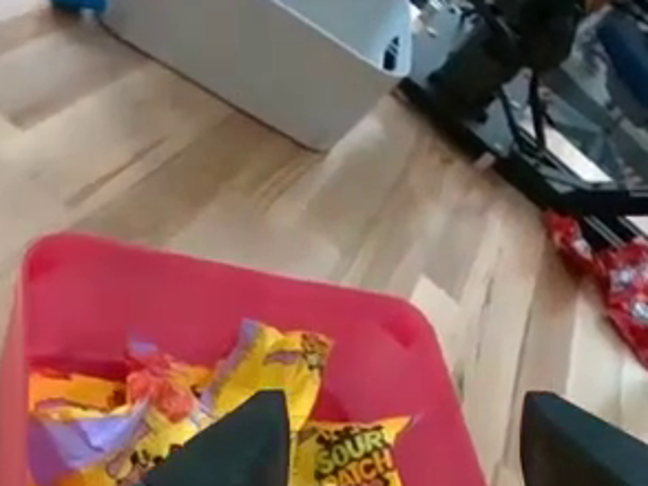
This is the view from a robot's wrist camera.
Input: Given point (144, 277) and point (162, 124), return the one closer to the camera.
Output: point (144, 277)
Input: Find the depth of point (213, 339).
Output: 31.2 cm
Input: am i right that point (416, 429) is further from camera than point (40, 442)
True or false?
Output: true
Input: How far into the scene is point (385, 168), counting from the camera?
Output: 54.3 cm
